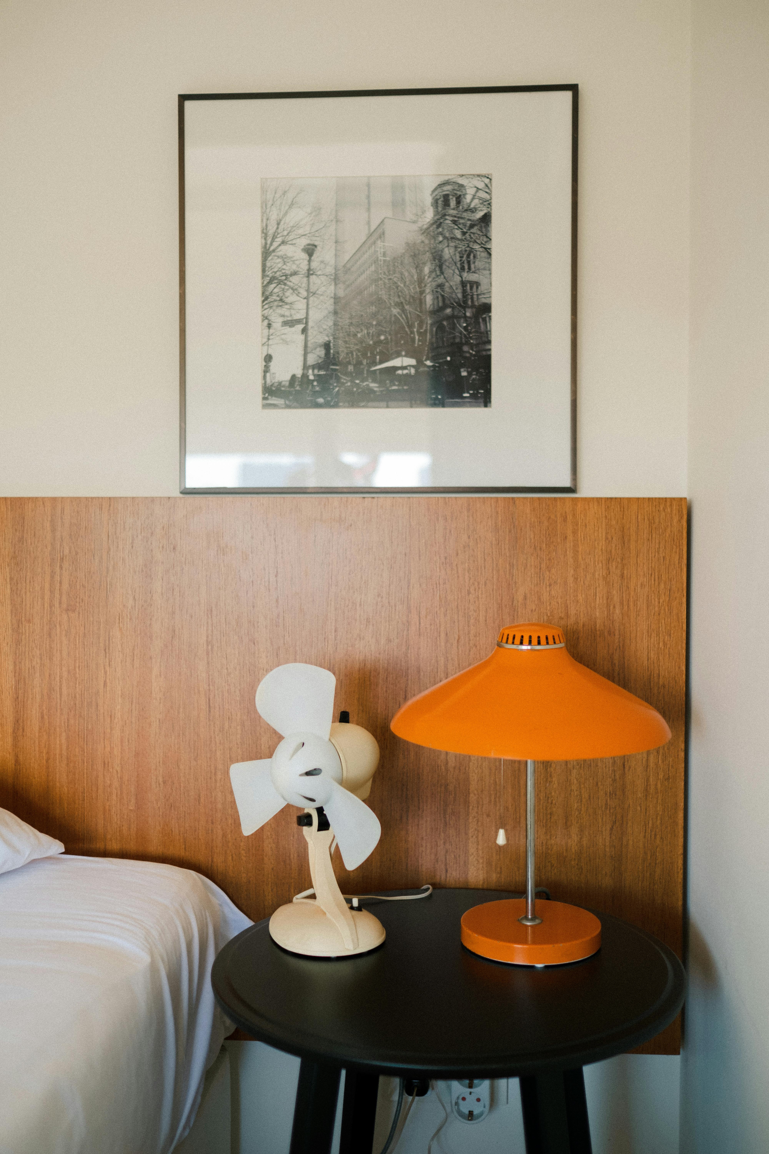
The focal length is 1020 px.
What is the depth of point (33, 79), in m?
1.338
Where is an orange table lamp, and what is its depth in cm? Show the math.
Location: (532, 730)
Opposite edges: (529, 622), (534, 964)
Span in pixels = √((534 − 529)² + (964 − 622)²) = 342 px
Physical span ≈ 34.7 cm
Distance from the camera = focal length × physical span / span in pixels = 1020 × 34.7 / 342 = 103.5 cm
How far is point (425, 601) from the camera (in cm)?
128.2
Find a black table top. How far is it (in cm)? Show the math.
Location: (450, 997)
Opposite edges: (215, 994), (682, 1000)
Span in pixels = √((682 − 215)² + (1000 − 994)²) = 467 px
Physical span ≈ 44.0 cm
Distance from the camera = focal length × physical span / span in pixels = 1020 × 44.0 / 467 = 96.1 cm
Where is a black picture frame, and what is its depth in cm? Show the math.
Location: (382, 489)
Opposite edges: (344, 493), (420, 88)
Span in pixels = √((420 − 344)² + (493 − 88)²) = 412 px
Physical span ≈ 52.5 cm
Distance from the camera = focal length × physical span / span in pixels = 1020 × 52.5 / 412 = 130.0 cm
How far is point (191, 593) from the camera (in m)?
1.302
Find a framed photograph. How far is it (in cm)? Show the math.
Location: (379, 288)
Opposite edges: (300, 489), (466, 88)
Span in pixels = √((466 − 300)² + (489 − 88)²) = 434 px
Physical span ≈ 55.7 cm
Distance from the camera = focal length × physical span / span in pixels = 1020 × 55.7 / 434 = 130.9 cm
